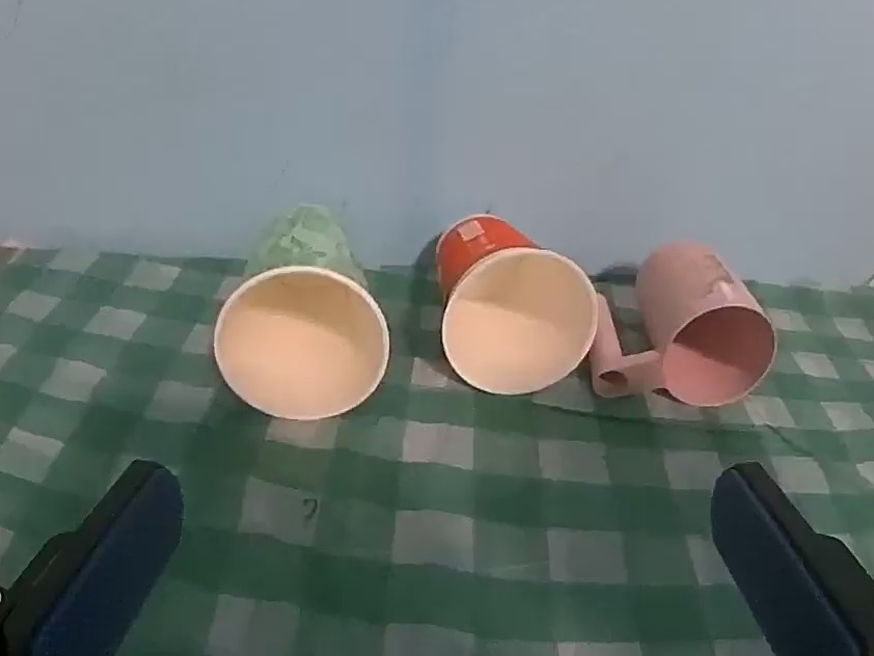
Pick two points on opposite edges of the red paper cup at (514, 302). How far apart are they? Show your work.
Real size ≈ 8.3 cm
Edge pixels: (445, 307), (595, 298)
Apparent size = √((595 - 445)² + (307 - 298)²) = 150 px
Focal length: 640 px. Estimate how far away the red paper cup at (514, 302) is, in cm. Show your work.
Distance = focal length × real size / apparent size = 640 × 8.3 / 150 = 35.4 cm
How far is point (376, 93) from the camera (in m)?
0.405
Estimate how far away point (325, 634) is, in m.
0.217
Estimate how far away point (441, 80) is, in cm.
40.4
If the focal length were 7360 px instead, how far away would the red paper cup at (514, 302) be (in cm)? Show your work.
Distance = focal length × real size / apparent size = 7360 × 8.3 / 150 = 407.3 cm
